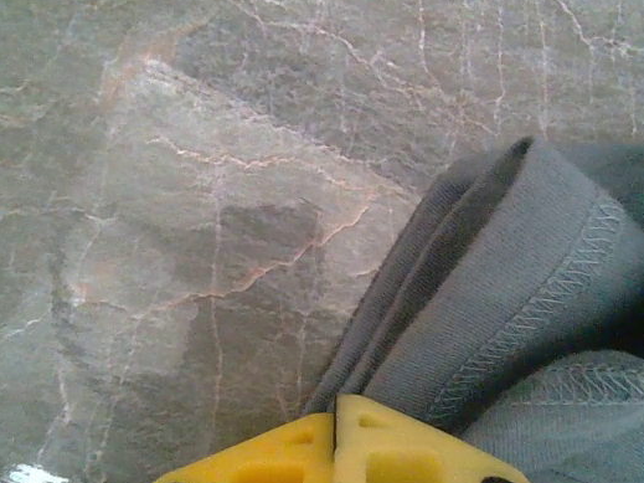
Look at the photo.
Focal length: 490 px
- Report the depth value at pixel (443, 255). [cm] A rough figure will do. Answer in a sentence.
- Pixel (443, 255) has a depth from the camera of 10 cm.
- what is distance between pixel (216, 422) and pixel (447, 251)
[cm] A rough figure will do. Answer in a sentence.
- Measured point to point, pixel (216, 422) and pixel (447, 251) are 6 cm apart.
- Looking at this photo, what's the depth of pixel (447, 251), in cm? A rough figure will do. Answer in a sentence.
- Looking through the camera, pixel (447, 251) is about 10 cm away.
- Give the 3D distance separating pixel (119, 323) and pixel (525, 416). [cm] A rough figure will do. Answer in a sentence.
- As the crow flies, pixel (119, 323) to pixel (525, 416) is 8 cm.
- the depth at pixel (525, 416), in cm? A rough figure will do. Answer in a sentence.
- Relative to the camera, pixel (525, 416) sits at a depth of 9 cm.
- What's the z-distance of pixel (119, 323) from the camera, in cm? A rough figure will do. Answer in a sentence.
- From the lens, pixel (119, 323) is about 9 cm away.
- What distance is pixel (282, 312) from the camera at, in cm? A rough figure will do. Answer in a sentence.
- From the look of it, pixel (282, 312) is 10 cm from the camera.
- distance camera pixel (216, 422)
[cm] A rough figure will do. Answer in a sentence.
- Seen from the camera, pixel (216, 422) lies at a depth of 10 cm.
